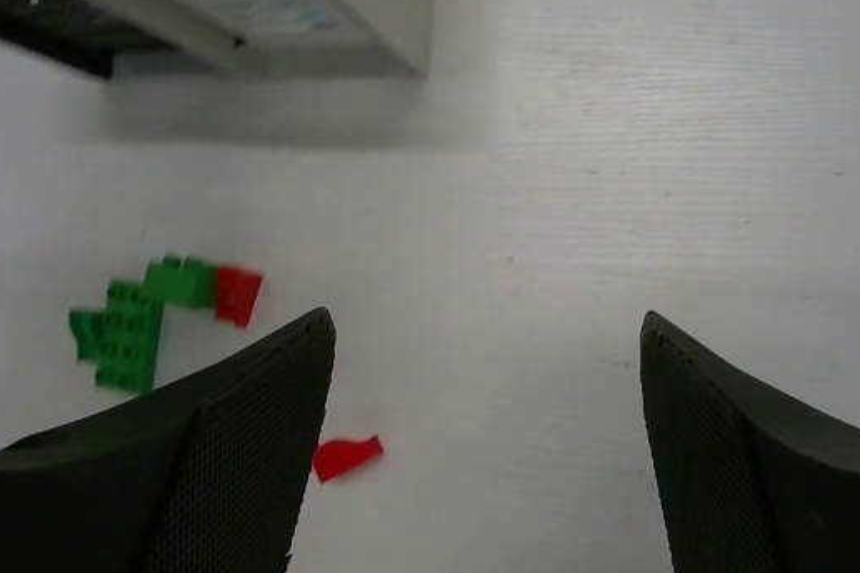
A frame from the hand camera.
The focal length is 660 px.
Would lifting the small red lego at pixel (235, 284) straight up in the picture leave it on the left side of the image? Yes.
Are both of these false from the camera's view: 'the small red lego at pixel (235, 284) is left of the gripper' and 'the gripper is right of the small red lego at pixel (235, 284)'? No.
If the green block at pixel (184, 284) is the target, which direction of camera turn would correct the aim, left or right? Left.
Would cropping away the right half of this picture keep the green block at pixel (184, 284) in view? Yes.
